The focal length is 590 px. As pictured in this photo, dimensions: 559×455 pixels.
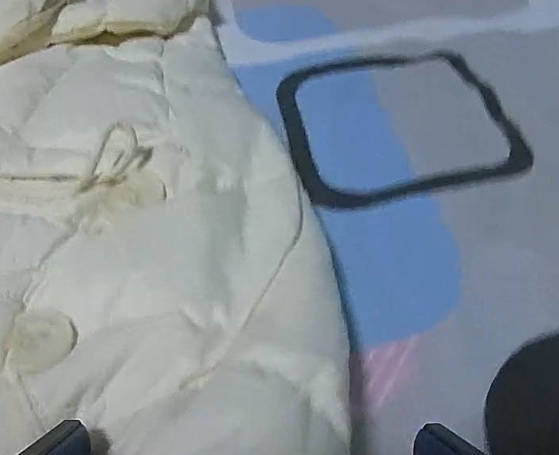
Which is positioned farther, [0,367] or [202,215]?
[202,215]

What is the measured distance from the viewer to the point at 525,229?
8.58 inches

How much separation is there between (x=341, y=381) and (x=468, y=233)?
0.098 metres

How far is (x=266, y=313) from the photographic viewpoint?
0.526ft

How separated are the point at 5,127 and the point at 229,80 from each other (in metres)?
0.111

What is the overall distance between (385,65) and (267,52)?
6.7 cm

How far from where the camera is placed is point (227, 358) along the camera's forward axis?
0.484 ft

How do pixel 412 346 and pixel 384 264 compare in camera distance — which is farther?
pixel 384 264

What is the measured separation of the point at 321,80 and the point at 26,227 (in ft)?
0.555

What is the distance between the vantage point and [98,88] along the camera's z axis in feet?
0.899

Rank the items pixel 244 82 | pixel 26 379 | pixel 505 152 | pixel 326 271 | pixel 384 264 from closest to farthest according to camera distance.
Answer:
1. pixel 26 379
2. pixel 326 271
3. pixel 384 264
4. pixel 505 152
5. pixel 244 82

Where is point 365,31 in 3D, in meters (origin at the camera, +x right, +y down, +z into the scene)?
(0.051, -0.118, 0.341)

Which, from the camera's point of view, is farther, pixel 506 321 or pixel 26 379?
pixel 506 321

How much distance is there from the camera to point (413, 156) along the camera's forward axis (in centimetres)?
25.3

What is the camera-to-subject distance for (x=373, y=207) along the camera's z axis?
0.762 feet

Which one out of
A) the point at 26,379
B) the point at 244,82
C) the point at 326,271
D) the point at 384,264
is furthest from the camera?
the point at 244,82

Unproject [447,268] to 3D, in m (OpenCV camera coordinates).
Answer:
(0.060, 0.014, 0.207)

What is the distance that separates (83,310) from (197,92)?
12.9 centimetres

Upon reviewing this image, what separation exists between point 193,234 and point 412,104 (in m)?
0.143

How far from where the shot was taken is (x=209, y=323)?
0.536 ft

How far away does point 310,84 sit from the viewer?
300 mm

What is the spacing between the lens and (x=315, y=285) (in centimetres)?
17.2

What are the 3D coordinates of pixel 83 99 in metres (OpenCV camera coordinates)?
(-0.092, -0.062, 0.268)
